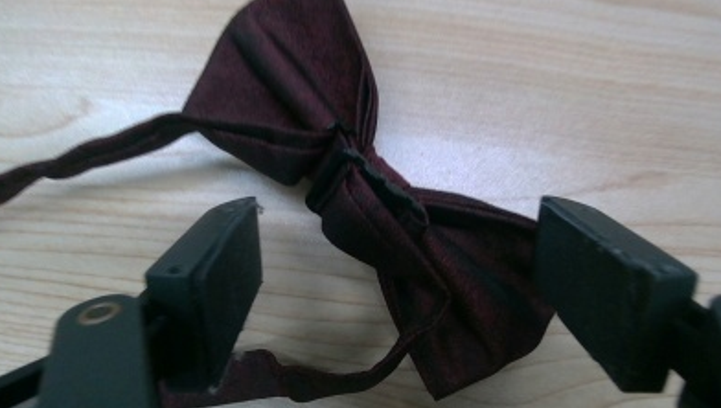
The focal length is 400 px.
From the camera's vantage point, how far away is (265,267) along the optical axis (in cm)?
12.1

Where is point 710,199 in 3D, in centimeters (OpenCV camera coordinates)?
(10.9, -0.1, 12.2)

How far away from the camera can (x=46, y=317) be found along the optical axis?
120 mm

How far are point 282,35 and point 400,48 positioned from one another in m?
0.047

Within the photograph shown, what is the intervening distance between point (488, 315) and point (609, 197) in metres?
0.064

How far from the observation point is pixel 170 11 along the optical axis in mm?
127

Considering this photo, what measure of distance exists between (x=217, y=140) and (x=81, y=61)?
2.97 inches

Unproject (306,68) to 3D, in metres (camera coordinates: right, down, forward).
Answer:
(-0.012, -0.031, 0.092)

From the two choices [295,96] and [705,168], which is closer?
[295,96]

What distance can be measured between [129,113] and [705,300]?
18.6 centimetres

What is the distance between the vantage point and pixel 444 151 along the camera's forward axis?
123 mm

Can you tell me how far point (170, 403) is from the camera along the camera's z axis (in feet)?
0.321

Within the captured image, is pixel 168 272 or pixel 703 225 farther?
pixel 703 225

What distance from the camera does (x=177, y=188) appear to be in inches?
4.83

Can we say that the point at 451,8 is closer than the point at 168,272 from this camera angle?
No

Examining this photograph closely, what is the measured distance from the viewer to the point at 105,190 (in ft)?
0.402

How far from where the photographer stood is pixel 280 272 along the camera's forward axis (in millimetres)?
120

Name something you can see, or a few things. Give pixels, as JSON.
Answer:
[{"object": "bow tie", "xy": [289, 100]}]
